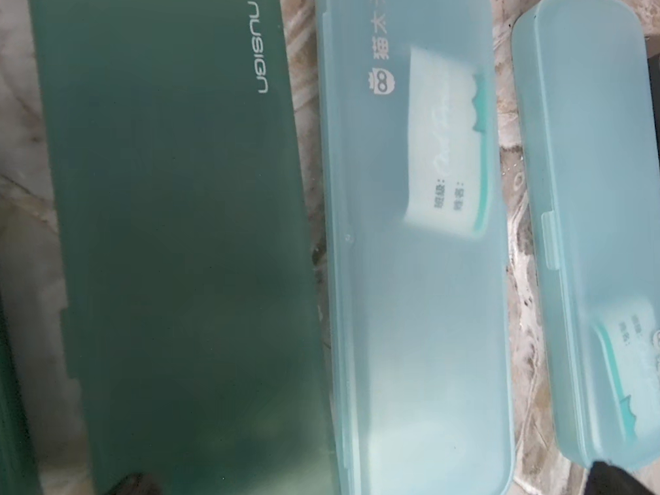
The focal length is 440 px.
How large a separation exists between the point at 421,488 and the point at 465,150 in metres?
0.123

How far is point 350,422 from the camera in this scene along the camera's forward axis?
15.8 cm

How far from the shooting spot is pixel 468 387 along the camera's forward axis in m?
0.171

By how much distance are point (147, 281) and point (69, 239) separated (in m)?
0.021

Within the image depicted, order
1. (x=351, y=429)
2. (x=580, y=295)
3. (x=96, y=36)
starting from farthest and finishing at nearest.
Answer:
(x=580, y=295), (x=351, y=429), (x=96, y=36)

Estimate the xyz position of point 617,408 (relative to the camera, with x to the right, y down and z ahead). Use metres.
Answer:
(0.136, 0.071, 0.195)

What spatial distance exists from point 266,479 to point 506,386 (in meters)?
0.102

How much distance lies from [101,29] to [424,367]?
0.473ft

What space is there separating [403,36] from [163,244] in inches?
4.34

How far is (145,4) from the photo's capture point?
13.1cm

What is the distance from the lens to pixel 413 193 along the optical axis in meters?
0.164

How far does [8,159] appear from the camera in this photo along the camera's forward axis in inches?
5.61

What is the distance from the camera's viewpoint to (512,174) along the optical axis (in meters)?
0.202

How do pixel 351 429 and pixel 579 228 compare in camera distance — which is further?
pixel 579 228

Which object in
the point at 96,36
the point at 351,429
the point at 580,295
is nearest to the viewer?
the point at 96,36

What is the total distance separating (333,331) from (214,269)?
51mm

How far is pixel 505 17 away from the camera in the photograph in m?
0.202

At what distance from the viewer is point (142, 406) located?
0.419ft

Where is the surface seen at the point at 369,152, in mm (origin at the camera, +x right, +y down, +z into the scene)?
(15, -32, 159)

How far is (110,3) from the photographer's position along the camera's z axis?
128 millimetres

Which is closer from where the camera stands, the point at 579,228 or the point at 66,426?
the point at 66,426

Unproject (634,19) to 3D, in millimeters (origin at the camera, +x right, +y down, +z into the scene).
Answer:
(154, -108, 206)

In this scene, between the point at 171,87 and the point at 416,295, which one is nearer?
the point at 171,87
